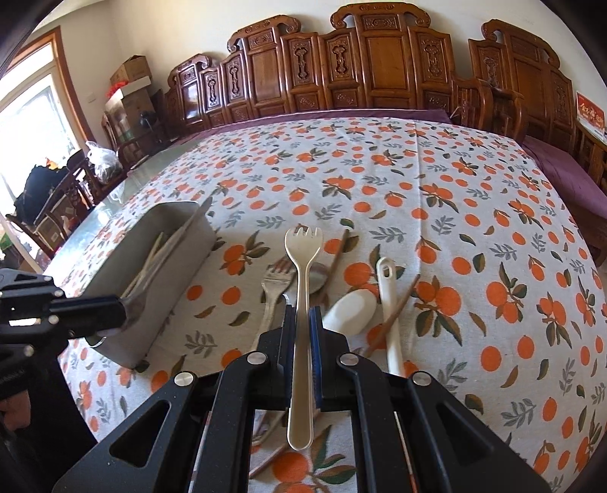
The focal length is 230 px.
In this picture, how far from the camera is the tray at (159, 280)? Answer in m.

0.202 meters or so.

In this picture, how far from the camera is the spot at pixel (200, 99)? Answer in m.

1.338 meters or so.

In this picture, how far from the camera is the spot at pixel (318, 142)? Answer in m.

0.442 meters or so.

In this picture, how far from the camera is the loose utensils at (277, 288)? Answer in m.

0.196 meters or so.

